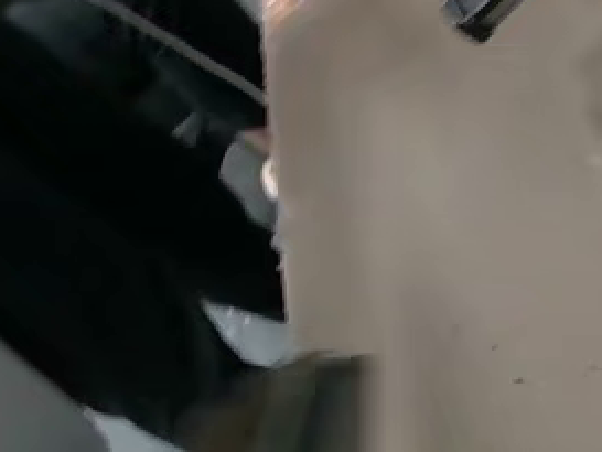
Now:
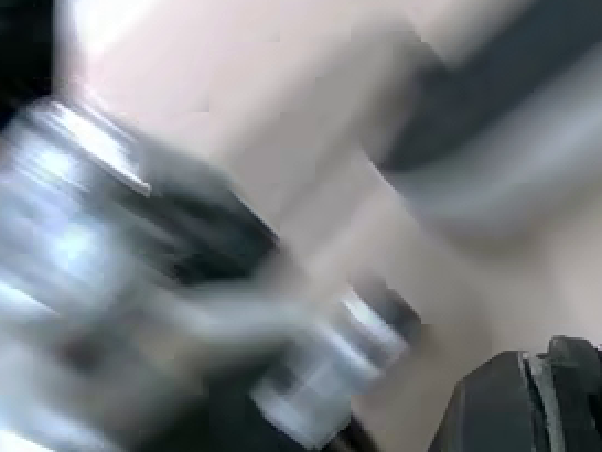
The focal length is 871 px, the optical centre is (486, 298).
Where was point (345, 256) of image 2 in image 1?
out of view
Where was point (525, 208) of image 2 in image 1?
out of view
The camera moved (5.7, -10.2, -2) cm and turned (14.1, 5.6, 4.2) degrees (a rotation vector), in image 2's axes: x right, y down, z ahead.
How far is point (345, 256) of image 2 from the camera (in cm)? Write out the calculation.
Match in image 1: out of view, so can't triangulate
Depth by eye ≈ 30.1 cm
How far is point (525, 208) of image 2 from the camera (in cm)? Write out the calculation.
Match in image 1: out of view, so can't triangulate
Depth by eye ≈ 26.3 cm
